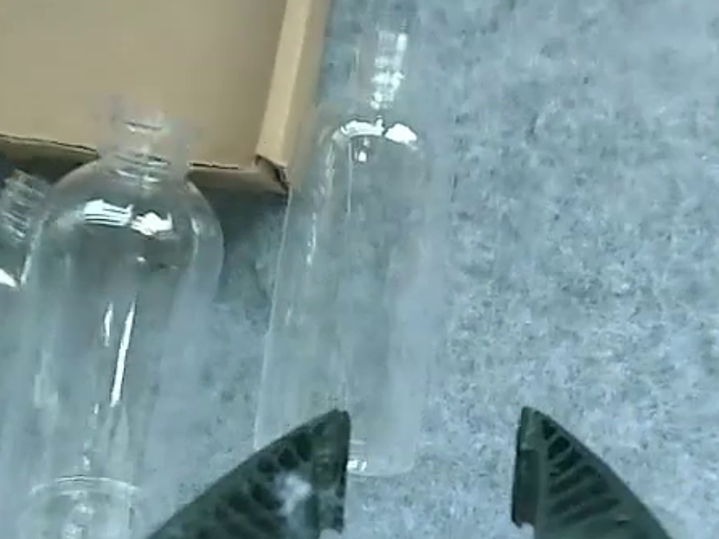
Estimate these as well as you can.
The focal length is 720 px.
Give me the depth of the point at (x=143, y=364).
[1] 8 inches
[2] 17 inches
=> 1
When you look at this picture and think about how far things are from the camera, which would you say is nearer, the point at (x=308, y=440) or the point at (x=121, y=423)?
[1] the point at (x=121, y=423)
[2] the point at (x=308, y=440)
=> 2
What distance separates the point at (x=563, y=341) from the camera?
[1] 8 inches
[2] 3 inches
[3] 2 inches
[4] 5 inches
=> 1
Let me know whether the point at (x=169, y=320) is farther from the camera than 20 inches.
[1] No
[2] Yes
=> 1
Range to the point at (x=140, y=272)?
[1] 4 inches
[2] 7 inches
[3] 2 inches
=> 2
